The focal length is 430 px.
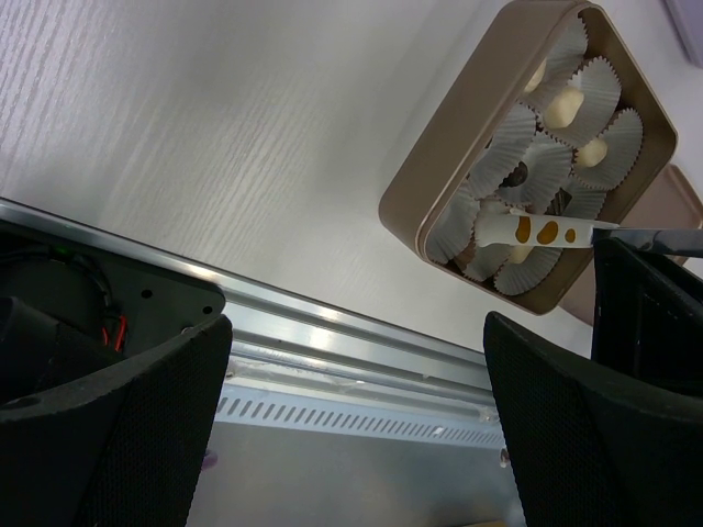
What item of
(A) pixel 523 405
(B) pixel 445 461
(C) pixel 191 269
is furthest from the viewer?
(B) pixel 445 461

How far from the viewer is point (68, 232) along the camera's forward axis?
23.9 cm

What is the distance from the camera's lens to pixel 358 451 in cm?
46.0

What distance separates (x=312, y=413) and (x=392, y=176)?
22.8cm

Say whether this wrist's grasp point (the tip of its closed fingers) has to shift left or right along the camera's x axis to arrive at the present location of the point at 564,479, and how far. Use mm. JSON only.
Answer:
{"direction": "right", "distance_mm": 44}

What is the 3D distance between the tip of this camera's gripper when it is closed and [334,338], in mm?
221

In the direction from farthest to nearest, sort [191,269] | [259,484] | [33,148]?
[259,484]
[191,269]
[33,148]

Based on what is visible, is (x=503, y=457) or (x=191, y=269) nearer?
(x=191, y=269)

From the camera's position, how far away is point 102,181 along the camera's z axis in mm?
234

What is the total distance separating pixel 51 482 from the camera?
2.61 inches

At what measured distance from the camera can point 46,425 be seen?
6.5 centimetres

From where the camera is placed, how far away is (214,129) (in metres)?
0.25

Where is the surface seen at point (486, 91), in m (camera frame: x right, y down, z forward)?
(0.080, -0.109, 0.268)

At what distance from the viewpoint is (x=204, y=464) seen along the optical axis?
0.37 metres

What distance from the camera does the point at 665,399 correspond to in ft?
0.25

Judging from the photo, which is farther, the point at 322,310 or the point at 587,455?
the point at 322,310

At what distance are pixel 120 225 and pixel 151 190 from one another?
1.09 inches

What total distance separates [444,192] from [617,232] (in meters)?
0.10

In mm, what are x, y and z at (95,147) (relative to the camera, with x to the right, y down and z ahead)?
(-138, -62, 225)

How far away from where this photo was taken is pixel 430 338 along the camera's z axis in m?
0.42

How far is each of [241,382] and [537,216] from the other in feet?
0.83

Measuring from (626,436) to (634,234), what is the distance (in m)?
0.22

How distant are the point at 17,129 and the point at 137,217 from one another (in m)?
0.07

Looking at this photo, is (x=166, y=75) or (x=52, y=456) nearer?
(x=52, y=456)

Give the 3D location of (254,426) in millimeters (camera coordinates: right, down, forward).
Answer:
(-90, 141, 376)

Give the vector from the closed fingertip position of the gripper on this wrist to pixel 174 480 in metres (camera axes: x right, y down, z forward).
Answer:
(-0.044, 0.035, -0.043)

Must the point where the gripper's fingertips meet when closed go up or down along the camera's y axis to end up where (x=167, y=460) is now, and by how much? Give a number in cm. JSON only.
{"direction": "down", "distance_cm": 2.9}
